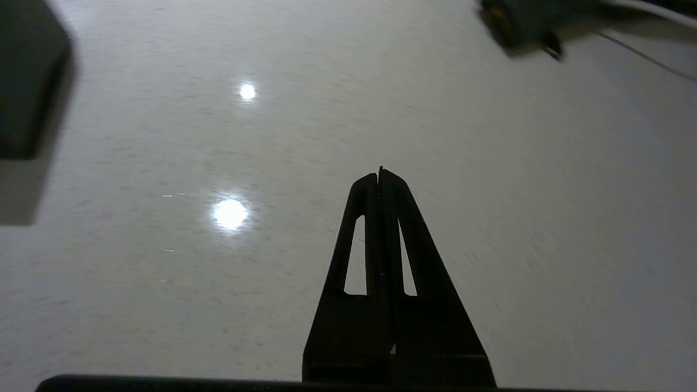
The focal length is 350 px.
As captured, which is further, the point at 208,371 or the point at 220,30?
the point at 220,30

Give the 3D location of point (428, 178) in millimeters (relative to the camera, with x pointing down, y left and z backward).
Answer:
(-19, -70, -318)

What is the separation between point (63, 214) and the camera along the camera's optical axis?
9.95 inches

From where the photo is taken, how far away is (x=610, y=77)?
1.347ft

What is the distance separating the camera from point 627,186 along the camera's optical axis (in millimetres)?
356

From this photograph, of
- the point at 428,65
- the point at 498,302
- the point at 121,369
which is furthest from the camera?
the point at 428,65

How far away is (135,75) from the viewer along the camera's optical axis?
302 millimetres

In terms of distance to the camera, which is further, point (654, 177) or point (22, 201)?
point (654, 177)

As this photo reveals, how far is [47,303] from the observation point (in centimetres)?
23.2

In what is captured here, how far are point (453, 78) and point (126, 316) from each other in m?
0.355

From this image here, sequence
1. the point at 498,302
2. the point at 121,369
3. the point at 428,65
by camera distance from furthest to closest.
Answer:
the point at 428,65, the point at 498,302, the point at 121,369

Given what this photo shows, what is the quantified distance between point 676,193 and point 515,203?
0.191 metres

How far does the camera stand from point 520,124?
1.179 feet

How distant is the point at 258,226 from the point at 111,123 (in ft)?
0.488

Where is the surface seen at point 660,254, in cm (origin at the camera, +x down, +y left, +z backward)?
(5.2, -29.6, -33.5)

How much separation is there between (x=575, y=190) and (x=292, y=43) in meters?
0.313

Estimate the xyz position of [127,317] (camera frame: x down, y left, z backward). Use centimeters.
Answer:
(8.0, 15.3, -23.8)

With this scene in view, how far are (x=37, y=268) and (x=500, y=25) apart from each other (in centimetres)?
46.8

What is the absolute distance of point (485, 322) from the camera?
282mm

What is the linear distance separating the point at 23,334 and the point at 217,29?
285mm

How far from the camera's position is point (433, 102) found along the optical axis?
0.349 m

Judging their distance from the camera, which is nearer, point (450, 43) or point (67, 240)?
point (67, 240)

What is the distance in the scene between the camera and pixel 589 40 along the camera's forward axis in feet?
1.401
